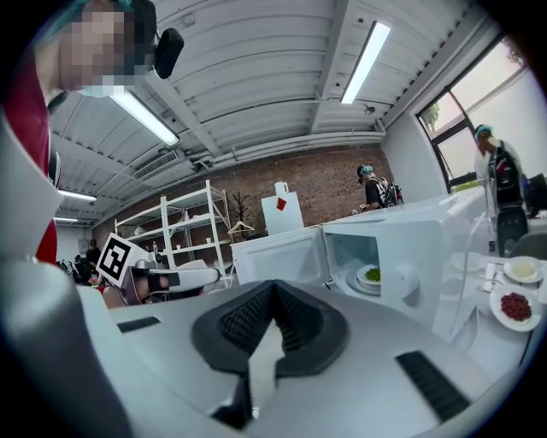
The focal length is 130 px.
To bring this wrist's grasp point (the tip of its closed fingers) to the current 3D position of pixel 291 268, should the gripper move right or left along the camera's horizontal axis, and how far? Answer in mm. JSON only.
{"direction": "right", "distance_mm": 75}

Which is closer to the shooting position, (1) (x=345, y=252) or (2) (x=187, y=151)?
(1) (x=345, y=252)

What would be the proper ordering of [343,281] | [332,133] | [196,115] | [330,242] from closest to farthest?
[343,281] < [330,242] < [196,115] < [332,133]

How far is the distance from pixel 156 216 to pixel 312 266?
10.730ft

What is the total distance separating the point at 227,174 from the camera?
245.2 cm

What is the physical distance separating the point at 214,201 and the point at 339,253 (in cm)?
241.0

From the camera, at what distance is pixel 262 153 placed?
218.9 cm

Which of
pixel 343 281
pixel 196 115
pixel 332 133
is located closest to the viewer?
pixel 343 281

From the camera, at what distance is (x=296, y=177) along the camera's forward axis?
91.68 inches

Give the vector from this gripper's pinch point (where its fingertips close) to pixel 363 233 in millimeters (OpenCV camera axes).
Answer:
(192, -18, 121)

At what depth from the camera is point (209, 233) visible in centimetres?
231.9

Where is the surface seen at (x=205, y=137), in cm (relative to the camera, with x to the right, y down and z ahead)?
(-108.0, -128.5, 174.9)

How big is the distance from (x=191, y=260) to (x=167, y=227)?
2.742ft

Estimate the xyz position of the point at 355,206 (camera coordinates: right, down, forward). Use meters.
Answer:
(1.566, -0.191, 2.161)

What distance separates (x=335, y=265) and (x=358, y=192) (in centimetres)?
233.1

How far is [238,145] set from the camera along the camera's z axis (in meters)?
2.335

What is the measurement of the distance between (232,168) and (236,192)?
1.709 ft

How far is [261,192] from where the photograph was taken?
7.756ft

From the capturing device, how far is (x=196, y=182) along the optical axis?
2.490 m

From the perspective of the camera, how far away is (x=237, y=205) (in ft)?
7.800

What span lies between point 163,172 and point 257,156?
6.071 ft

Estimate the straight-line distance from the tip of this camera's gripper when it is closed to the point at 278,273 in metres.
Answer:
0.368

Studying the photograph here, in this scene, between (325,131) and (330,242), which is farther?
(325,131)

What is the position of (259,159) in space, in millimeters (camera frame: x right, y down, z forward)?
(-259, -1140, 2428)

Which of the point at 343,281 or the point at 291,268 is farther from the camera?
the point at 291,268

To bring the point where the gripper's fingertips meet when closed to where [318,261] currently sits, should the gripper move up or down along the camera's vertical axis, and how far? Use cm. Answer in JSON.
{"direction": "down", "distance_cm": 11.3}

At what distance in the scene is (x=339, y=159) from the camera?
2.277 meters
